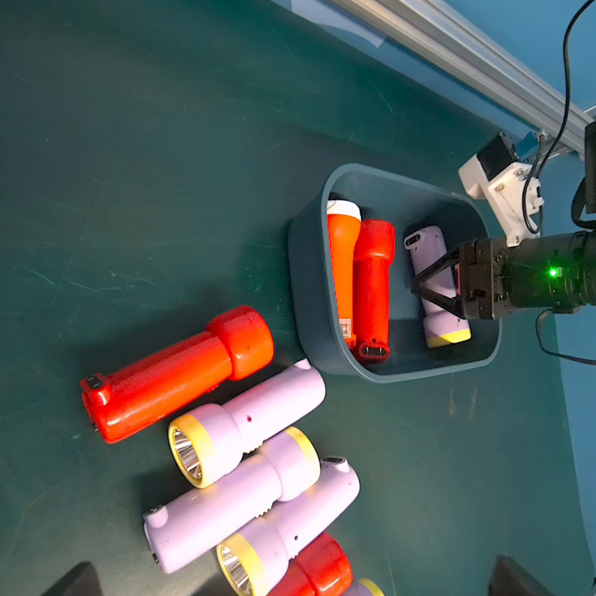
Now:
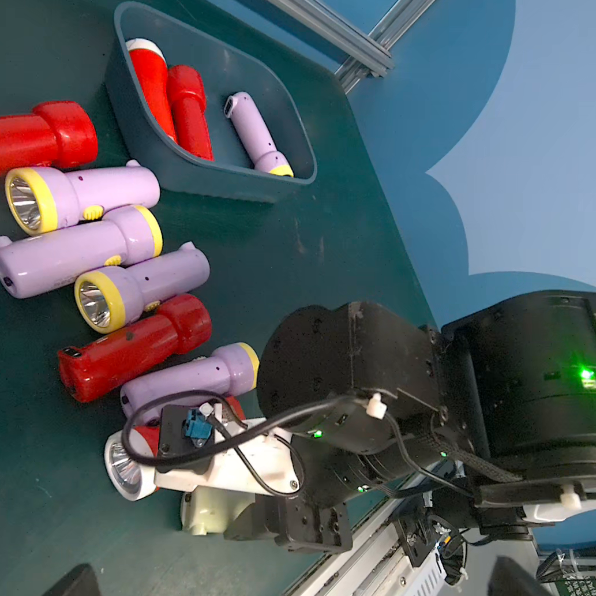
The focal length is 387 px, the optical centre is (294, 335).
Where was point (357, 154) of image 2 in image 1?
hidden
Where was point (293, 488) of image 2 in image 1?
out of view
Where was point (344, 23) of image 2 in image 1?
[565, 98]
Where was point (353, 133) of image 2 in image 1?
hidden
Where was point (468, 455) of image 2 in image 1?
out of view
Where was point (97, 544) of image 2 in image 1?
out of view
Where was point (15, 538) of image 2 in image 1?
out of view
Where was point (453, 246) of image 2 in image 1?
out of view
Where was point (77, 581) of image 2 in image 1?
on the gripper
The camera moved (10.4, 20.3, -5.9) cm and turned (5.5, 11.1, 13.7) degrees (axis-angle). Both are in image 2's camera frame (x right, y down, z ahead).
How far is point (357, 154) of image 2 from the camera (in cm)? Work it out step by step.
In image 1: hidden, so can't triangulate
Depth ≈ 73.3 cm
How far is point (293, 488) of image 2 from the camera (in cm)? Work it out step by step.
In image 1: out of view, so can't triangulate
Depth ≈ 25.7 cm
